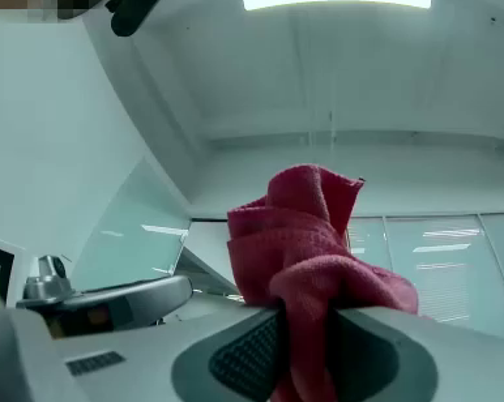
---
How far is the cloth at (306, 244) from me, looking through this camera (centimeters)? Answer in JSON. {"value_cm": 10}
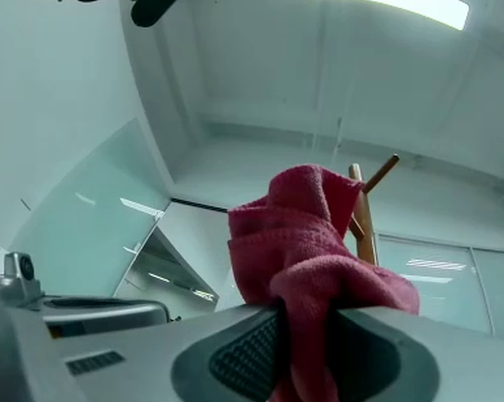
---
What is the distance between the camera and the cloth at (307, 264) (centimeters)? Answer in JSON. {"value_cm": 9}
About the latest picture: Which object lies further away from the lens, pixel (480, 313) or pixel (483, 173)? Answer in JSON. {"value": "pixel (483, 173)"}
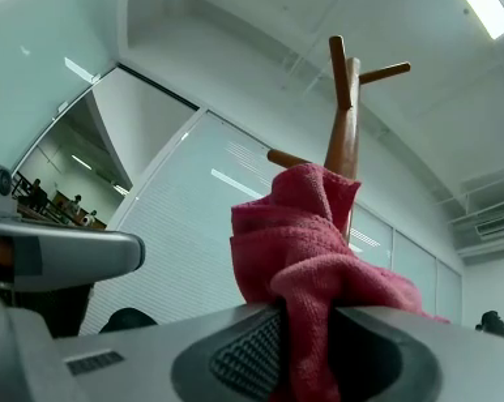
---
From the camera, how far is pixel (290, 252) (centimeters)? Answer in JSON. {"value_cm": 10}
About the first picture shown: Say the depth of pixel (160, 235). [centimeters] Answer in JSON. {"value_cm": 166}
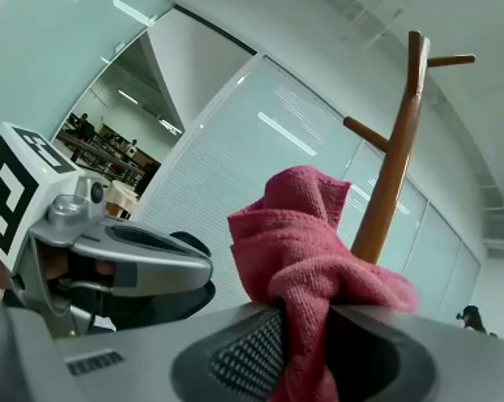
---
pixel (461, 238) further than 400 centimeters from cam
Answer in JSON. {"value": false}
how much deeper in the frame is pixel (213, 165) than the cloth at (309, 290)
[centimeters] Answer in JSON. {"value_cm": 113}
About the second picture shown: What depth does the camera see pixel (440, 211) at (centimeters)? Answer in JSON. {"value_cm": 131}
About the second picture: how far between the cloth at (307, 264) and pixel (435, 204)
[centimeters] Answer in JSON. {"value_cm": 215}
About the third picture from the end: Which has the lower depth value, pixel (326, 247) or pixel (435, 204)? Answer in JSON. {"value": "pixel (326, 247)"}
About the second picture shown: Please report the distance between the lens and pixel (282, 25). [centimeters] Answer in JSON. {"value_cm": 129}
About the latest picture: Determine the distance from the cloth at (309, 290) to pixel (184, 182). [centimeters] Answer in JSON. {"value_cm": 118}
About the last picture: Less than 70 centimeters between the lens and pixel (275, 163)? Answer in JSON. {"value": false}
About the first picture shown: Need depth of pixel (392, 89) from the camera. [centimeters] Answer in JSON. {"value_cm": 135}
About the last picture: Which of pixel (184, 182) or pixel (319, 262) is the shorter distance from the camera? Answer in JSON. {"value": "pixel (319, 262)"}
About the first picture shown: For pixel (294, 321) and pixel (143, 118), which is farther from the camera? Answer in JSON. {"value": "pixel (143, 118)"}
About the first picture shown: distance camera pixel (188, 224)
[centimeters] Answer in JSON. {"value_cm": 195}
